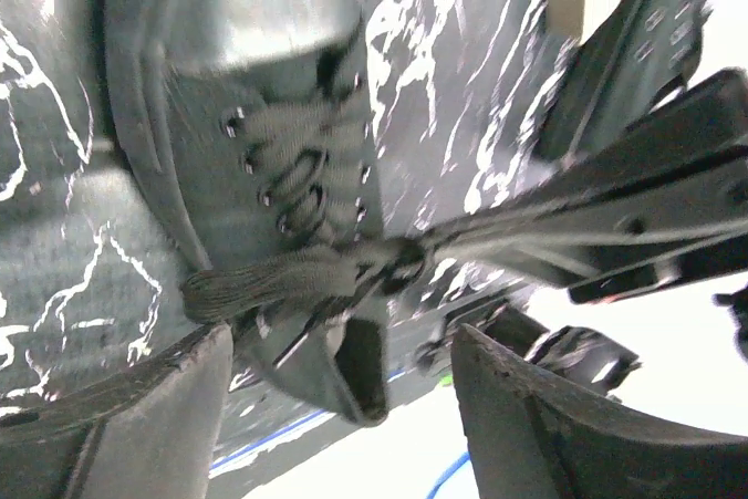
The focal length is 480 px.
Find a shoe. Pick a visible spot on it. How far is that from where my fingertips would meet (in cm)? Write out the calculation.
Where the fingertips would meet: at (338, 327), depth: about 14.9 cm
Shoe: at (246, 138), depth: about 15.3 cm
Ahead = object depth - fingertip depth = 15.3 - 14.9 = 0.4 cm
Right of the fingertips: about -3.0 cm
Down from the fingertips: about -6.0 cm
Straight-line distance = sqrt(ahead^2 + right^2 + down^2) = sqrt(0.4^2 + (-3.0)^2 + (-6.0)^2) = 6.7 cm
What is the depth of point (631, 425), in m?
0.069
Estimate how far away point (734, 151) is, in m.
0.166
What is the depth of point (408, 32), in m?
0.232
